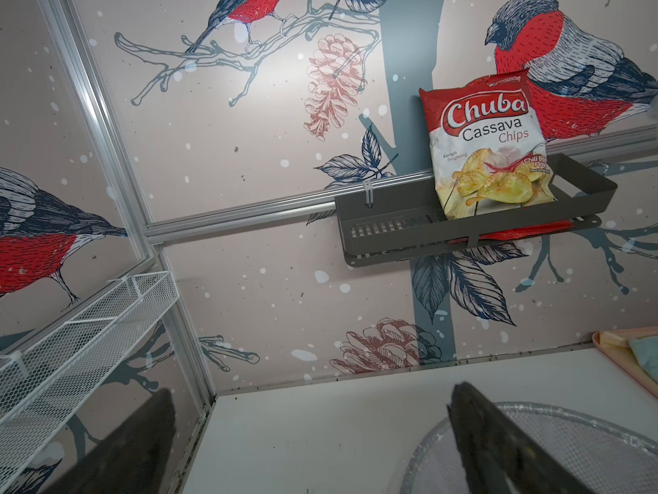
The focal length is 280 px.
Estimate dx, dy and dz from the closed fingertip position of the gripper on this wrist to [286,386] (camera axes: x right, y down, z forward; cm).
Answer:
(-10.0, 27.5, 59.0)

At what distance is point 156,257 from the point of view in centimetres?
56.7

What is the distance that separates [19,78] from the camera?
0.363 meters

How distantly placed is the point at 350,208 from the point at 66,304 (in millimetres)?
491

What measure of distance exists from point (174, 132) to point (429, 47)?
501 millimetres

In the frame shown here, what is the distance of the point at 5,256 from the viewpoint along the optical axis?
12.76 inches

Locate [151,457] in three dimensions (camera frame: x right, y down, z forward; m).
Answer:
(-0.055, 0.060, 0.082)

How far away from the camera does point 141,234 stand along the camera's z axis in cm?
54.4

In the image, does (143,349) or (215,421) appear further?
(215,421)

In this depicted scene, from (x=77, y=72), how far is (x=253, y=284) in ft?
1.609

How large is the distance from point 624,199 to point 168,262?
38.02 inches

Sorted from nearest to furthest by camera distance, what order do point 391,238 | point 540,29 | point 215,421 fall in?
1. point 391,238
2. point 540,29
3. point 215,421

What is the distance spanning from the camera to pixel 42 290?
363mm

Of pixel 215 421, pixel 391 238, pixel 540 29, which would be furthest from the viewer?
pixel 215 421

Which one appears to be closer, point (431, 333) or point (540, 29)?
point (540, 29)

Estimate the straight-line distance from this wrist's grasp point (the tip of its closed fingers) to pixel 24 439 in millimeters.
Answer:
350

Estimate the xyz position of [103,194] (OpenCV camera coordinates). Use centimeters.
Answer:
(-42.6, -9.2, 48.7)

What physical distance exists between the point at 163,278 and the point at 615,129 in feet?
2.876

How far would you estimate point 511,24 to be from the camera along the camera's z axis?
0.504 metres

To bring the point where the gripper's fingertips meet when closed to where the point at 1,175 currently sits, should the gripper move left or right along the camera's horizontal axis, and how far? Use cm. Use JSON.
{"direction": "left", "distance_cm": 42.6}

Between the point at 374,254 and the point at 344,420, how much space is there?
13.77 inches

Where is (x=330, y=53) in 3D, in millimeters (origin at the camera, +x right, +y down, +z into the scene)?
(1, -331, 502)

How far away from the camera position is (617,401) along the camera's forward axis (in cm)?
54.9

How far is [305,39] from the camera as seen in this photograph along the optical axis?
1.614 feet

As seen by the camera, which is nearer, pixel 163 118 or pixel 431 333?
pixel 163 118

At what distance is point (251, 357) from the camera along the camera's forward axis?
27.45 inches

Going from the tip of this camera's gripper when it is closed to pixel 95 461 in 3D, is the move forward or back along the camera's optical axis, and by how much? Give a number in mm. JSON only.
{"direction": "back", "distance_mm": 32}
